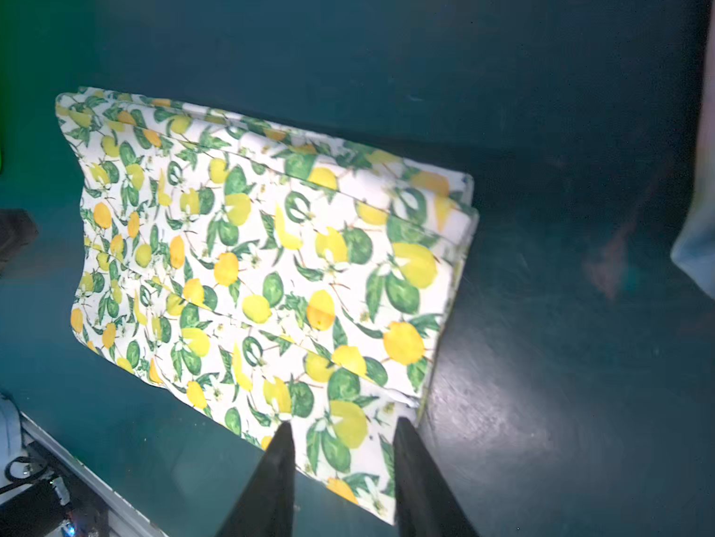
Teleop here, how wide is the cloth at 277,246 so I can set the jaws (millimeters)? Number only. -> 204
